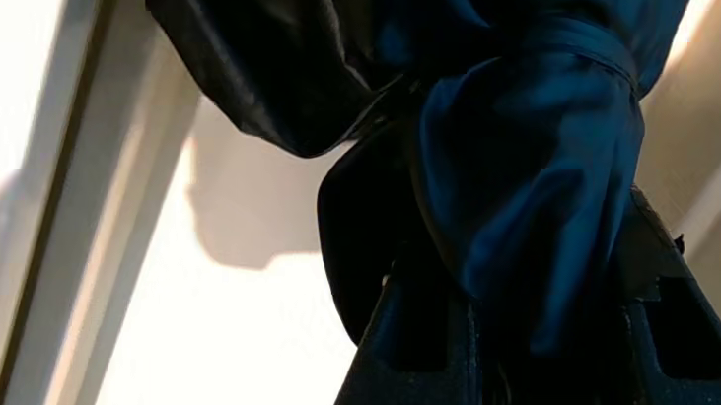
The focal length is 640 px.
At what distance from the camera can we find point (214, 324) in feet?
0.96

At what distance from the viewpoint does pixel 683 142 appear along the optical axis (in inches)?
8.87

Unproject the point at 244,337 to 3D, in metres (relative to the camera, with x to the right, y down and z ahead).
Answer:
(-0.051, 0.061, 0.297)

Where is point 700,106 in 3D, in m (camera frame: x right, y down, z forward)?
(0.128, -0.036, 0.222)

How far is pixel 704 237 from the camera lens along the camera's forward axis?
8.10 inches

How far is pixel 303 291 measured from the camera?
0.28 meters

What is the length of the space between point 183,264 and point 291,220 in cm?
4.9

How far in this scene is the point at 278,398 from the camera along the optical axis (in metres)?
0.32

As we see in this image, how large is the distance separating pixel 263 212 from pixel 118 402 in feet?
0.41

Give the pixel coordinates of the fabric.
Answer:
(476, 1)

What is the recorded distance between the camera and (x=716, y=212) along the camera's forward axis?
203 millimetres

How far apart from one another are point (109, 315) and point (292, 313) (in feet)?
0.24

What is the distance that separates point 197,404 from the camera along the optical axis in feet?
1.04

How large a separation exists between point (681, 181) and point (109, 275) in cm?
22.7

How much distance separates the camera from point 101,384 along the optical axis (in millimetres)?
307
